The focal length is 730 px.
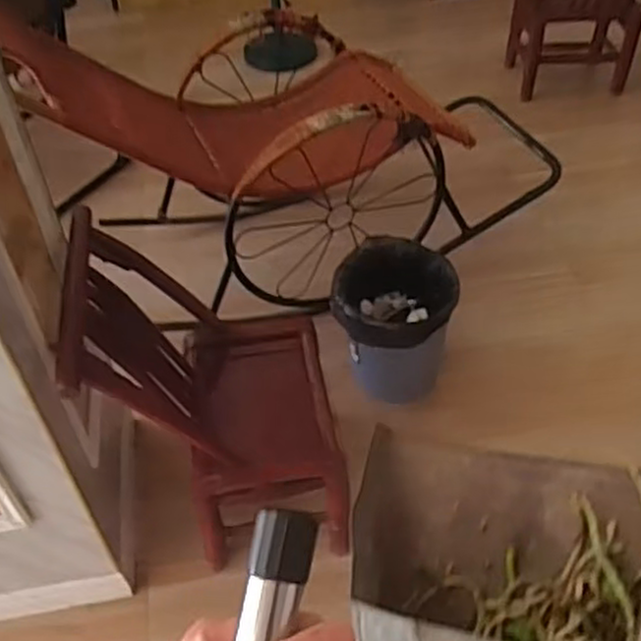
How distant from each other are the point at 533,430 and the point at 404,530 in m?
0.840

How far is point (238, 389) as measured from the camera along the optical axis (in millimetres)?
1371

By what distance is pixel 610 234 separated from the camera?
1.971 m

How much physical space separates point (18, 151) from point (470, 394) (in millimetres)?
1094

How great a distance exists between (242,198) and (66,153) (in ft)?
1.788

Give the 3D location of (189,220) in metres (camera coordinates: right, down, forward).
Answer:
(-0.375, -0.285, 2.082)

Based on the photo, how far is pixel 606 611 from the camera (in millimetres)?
754

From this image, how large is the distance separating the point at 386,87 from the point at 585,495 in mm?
1256

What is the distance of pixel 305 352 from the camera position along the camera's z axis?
143.3cm

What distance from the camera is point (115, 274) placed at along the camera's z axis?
4.143 feet

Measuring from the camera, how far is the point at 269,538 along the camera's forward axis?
26.5 cm

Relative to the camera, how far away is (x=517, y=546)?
0.826 m

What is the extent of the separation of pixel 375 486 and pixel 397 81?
1273 millimetres

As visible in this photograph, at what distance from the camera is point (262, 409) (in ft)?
4.364

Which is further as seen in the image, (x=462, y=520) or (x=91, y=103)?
(x=91, y=103)

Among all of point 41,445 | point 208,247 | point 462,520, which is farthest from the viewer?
point 208,247

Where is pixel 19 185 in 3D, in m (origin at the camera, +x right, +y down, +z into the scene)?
(-0.448, -0.201, 1.082)

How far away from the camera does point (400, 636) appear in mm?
716

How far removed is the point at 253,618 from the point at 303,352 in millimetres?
1175

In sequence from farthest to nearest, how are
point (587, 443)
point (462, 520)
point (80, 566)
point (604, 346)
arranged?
point (604, 346) → point (587, 443) → point (80, 566) → point (462, 520)

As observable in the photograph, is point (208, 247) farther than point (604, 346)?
Yes

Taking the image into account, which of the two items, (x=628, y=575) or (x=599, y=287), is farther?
(x=599, y=287)

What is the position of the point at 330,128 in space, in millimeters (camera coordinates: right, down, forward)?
(21, -388, 1476)
